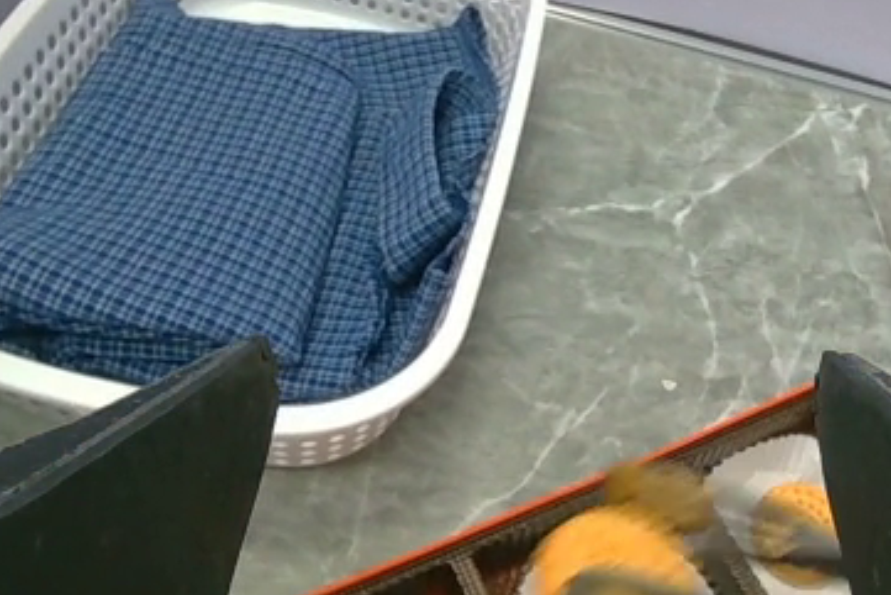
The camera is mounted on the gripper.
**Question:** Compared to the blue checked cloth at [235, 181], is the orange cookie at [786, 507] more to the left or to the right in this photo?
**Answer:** right

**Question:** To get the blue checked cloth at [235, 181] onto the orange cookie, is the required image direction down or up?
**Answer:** down

